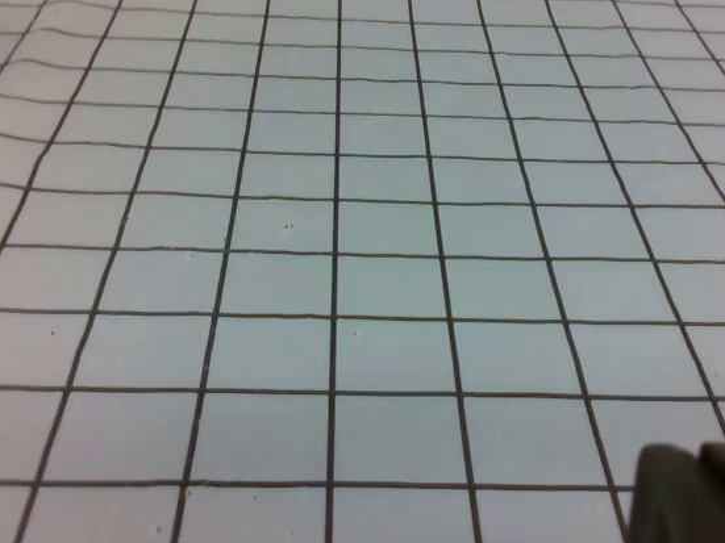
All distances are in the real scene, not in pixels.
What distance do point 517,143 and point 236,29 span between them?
20.8 cm

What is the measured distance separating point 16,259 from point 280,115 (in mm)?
176

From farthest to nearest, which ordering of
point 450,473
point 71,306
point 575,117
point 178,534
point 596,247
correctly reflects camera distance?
point 575,117 > point 596,247 > point 71,306 > point 450,473 > point 178,534

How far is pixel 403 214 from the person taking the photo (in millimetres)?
417

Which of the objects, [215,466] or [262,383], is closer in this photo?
[215,466]

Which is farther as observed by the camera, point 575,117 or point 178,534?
point 575,117

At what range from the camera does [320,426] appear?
12.42 inches

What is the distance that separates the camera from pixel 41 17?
522mm

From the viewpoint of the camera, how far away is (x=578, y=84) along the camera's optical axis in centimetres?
53.5

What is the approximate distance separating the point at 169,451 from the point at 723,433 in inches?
8.97

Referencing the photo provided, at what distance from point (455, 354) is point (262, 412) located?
0.296 ft

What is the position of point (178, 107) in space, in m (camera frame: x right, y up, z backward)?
(-0.107, 0.096, -0.465)

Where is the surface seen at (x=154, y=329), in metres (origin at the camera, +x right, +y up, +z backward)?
(-0.090, -0.025, -0.343)

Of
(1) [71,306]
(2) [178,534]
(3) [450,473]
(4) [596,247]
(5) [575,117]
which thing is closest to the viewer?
(2) [178,534]

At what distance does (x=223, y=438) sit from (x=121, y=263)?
0.11m

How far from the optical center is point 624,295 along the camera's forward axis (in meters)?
0.39

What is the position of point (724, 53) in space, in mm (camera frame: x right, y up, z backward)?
(267, 161, -591)

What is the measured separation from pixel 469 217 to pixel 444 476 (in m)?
0.16

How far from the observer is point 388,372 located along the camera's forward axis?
339 mm

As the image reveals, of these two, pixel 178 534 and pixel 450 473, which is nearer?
pixel 178 534

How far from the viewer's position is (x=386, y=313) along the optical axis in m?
0.36

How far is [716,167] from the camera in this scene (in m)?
0.48

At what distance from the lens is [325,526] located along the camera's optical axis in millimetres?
285
